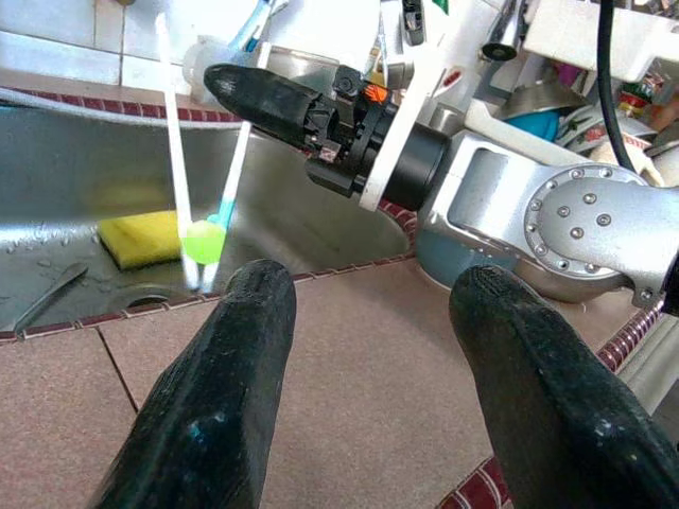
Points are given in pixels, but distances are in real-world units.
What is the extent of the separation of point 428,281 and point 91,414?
236 millimetres

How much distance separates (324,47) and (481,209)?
1.684 ft

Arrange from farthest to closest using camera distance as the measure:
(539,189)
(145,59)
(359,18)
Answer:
1. (359,18)
2. (145,59)
3. (539,189)

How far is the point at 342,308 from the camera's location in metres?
0.262

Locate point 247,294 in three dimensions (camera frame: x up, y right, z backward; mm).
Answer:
(-8, -20, -88)

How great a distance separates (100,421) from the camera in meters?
0.152

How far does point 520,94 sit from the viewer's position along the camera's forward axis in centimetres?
93.7

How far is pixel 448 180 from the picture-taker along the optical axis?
0.750 ft

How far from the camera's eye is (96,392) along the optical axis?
0.530 feet

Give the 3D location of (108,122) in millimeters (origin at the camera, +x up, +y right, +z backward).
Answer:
(136, -245, -444)

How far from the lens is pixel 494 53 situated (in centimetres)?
62.8

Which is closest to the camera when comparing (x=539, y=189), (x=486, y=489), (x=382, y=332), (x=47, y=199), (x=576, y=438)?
(x=576, y=438)

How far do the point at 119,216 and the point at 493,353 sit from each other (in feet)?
1.710

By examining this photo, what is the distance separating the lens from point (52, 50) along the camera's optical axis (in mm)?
457

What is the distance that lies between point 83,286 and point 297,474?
0.374 metres

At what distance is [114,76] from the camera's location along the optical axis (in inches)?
19.98

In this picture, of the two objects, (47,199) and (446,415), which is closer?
(446,415)

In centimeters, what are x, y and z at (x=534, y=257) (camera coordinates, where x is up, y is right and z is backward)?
(-0.2, 9.4, -21.0)

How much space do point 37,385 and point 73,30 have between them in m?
0.458

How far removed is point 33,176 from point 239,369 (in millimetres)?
476

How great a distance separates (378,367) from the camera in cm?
22.6

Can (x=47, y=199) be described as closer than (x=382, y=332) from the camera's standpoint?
No

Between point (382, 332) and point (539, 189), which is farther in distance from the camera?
point (382, 332)
